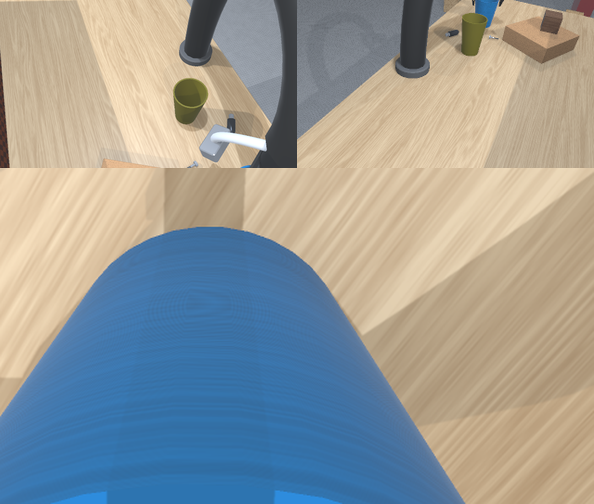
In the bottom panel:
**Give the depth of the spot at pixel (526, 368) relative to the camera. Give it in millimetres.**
Close to 185 mm.

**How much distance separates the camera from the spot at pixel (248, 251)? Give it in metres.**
Depth: 0.151 m.

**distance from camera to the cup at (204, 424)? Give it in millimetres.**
That's 84 mm.

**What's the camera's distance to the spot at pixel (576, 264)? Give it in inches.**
That's 6.9 in.

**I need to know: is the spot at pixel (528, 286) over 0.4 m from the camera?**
No.

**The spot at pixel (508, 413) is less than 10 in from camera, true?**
Yes.

